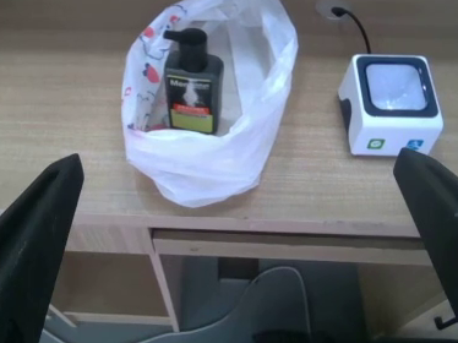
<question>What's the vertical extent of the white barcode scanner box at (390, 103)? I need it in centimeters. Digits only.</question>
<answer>6.7</answer>
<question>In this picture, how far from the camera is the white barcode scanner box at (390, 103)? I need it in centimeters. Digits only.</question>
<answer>45.8</answer>
